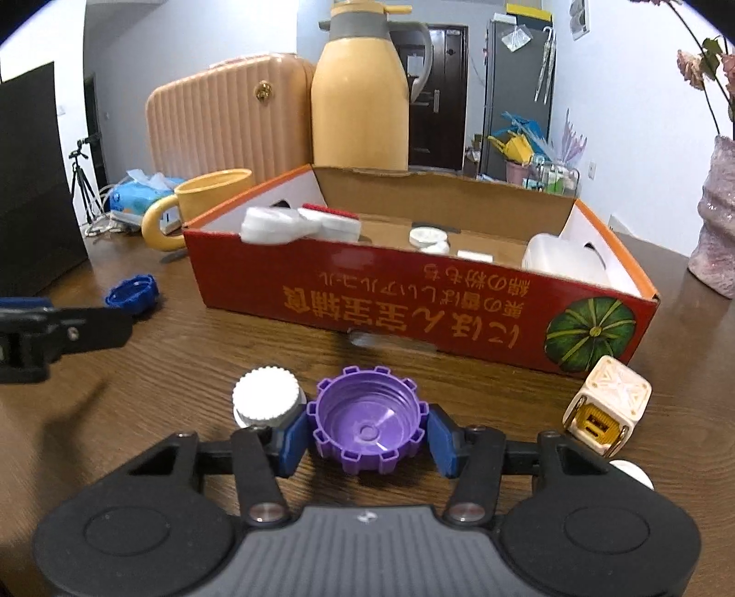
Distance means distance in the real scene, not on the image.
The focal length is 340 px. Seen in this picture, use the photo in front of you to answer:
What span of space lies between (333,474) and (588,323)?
0.526 feet

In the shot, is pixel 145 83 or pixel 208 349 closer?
pixel 208 349

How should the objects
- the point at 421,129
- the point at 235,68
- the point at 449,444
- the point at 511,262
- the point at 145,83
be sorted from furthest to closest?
the point at 421,129 > the point at 145,83 > the point at 235,68 > the point at 511,262 > the point at 449,444

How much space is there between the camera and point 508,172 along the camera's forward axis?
2.34 m

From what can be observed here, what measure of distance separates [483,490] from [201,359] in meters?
0.20

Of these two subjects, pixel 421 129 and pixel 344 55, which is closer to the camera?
pixel 344 55

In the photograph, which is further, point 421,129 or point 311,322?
point 421,129

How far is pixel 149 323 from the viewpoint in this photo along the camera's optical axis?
248 mm

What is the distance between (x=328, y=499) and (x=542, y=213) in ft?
1.18

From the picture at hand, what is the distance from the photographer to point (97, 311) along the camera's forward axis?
0.11 m

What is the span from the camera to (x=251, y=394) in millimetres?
170

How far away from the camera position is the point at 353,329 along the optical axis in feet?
0.75

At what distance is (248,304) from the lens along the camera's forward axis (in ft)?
0.80

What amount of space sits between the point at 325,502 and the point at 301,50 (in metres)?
2.97

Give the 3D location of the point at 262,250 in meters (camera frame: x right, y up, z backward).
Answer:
(-0.067, 0.052, -0.206)

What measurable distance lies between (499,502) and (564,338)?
10.3 centimetres

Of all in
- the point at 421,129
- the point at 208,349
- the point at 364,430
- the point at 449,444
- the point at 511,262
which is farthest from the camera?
the point at 421,129

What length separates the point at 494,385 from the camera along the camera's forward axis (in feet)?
0.64

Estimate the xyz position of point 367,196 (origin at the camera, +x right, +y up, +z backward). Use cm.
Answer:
(-0.2, 16.4, -39.3)

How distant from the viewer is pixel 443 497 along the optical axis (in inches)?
5.54

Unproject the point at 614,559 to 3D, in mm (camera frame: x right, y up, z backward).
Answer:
(40, -37, -35)

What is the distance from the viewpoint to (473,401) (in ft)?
0.61

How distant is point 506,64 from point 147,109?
276.2 centimetres
